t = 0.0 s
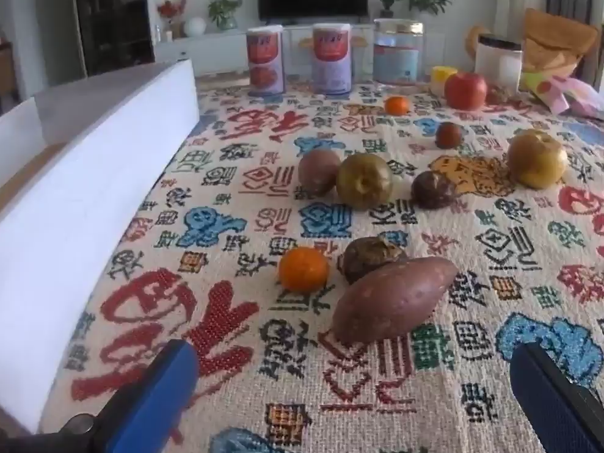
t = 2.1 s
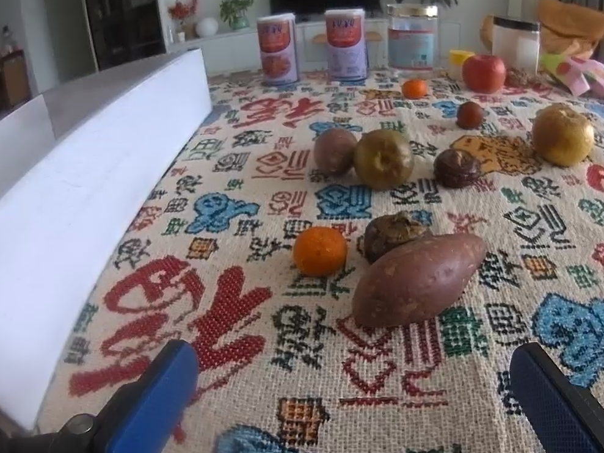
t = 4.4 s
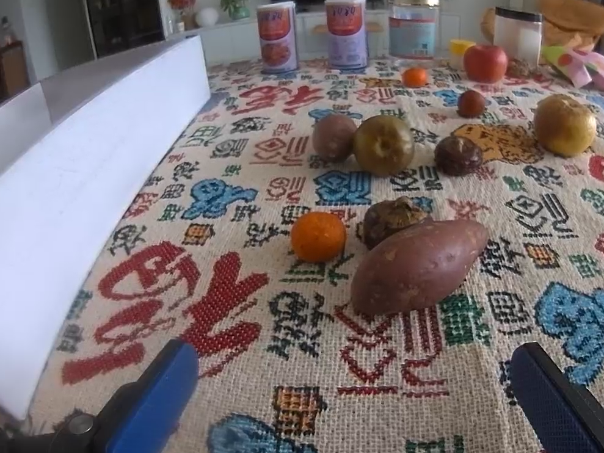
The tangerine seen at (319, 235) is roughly 3.3 cm across.
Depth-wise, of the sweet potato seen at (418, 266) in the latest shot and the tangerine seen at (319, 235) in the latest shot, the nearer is the sweet potato.
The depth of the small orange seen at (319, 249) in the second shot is 21.8 cm.
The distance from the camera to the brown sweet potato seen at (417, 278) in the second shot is 17.6 cm.
